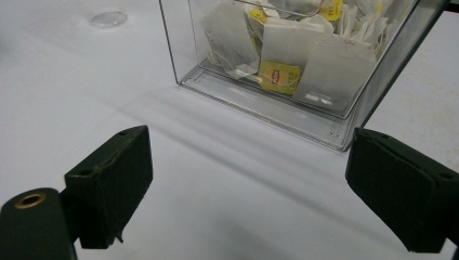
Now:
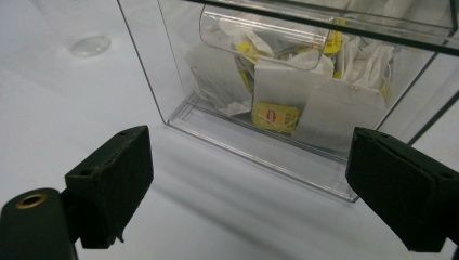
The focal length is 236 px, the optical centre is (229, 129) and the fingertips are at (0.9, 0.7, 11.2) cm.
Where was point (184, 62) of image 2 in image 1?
[200, 26]
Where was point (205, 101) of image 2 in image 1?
[215, 66]
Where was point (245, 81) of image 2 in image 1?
[254, 44]
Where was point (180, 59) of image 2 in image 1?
[196, 23]
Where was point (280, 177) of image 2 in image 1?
[281, 130]
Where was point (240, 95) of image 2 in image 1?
[249, 57]
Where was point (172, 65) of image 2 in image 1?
[189, 30]
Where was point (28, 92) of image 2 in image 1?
[50, 54]
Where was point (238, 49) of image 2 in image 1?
[249, 14]
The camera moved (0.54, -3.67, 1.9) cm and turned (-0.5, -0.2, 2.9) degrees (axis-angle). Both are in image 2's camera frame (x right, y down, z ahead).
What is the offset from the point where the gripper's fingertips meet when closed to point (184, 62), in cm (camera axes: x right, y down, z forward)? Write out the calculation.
In image 1: (200, 26)
Lens distortion: small
With the camera's turn undone = (200, 26) rotated by (0.5, 0.2, -2.9) degrees = (195, 25)
Disparity in y = 25 - 62 = -37 px
Pixels from centre = 25 - 129 = -104 px
Depth = (focal length × move down - pixels from centre × move ahead) / disparity = (236 × (-3.67) - (-104) × 1.9) / (-37) = (-866.12 - (-197.6)) / (-37) = -668.52 / (-37) = 18.1 cm
Right of the camera = (x - centre x) × depth / focal length = (184 - 229) × 18.1 / 236 = -3.5 cm
Down from the camera = (y - centre y) × depth / focal length = (62 - 129) × 18.1 / 236 = -5.1 cm
From the fingertips = (right, down, depth) - fingertips = (-3.5, -5.1, 18.1) - (0.9, 0.7, 11.2) = (-4.4, -5.8, 6.9) cm
Between the fingers? no
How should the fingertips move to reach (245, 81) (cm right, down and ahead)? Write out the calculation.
In image 1: (254, 44)
Lens distortion: small
With the camera's turn undone = (254, 44) rotated by (0.5, 0.2, -2.9) degrees = (251, 40)
Disparity in y = 40 - 81 = -41 px
Pixels from centre = 40 - 129 = -89 px
Depth = (focal length × move down - pixels from centre × move ahead) / disparity = (236 × (-3.67) - (-89) × 1.9) / (-41) = (-866.12 - (-169.1)) / (-41) = -697.02 / (-41) = 17.0 cm
Right of the camera = (x - centre x) × depth / focal length = (245 - 229) × 17.0 / 236 = 1.2 cm
Down from the camera = (y - centre y) × depth / focal length = (81 - 129) × 17.0 / 236 = -3.5 cm
From the fingertips = (right, down, depth) - fingertips = (1.2, -3.5, 17.0) - (0.9, 0.7, 11.2) = (0.3, -4.2, 5.8) cm
Between the fingers? no
